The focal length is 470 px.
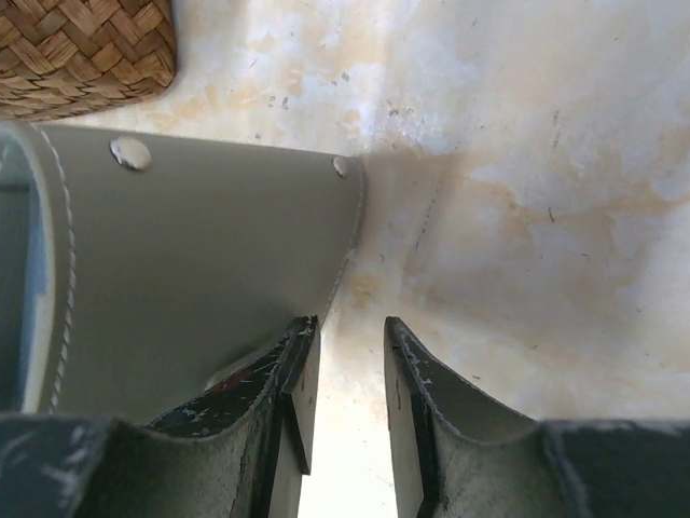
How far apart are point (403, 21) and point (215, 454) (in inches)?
5.18

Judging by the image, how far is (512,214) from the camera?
0.13m

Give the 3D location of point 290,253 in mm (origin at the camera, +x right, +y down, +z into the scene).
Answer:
(-15, -2, 134)

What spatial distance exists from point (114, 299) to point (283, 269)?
48mm

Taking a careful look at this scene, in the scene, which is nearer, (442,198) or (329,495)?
(442,198)

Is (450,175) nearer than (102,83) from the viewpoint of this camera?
Yes

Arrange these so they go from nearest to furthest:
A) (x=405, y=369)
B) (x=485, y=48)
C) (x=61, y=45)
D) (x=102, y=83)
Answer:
(x=405, y=369) → (x=485, y=48) → (x=61, y=45) → (x=102, y=83)

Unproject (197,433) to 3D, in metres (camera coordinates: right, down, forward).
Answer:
(-0.021, 0.024, 0.066)

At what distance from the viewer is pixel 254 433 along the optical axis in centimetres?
6.8

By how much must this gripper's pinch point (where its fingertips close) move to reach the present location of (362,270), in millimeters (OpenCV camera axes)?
(5, -17, 16)

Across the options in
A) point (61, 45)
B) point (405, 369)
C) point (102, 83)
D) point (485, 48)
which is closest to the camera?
point (405, 369)

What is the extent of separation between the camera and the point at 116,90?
0.20m

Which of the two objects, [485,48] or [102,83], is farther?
[102,83]

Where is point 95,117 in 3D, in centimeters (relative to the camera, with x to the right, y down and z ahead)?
(-13.4, -7.6, 25.3)

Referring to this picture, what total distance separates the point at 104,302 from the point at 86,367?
0.01m

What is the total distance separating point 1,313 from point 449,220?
0.465 feet

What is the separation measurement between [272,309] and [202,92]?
11.2 centimetres

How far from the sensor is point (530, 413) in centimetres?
13.7

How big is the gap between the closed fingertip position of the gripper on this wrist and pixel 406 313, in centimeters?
2.2

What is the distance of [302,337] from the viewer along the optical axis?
120 mm

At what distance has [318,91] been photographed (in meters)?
0.16

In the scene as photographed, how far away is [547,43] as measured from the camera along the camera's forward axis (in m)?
0.12

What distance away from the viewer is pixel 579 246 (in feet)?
0.39

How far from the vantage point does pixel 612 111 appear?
109mm

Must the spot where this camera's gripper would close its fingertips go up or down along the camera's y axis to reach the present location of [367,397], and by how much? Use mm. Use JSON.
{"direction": "down", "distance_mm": 31}

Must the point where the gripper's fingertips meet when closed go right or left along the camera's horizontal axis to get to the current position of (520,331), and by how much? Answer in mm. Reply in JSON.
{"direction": "right", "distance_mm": 50}
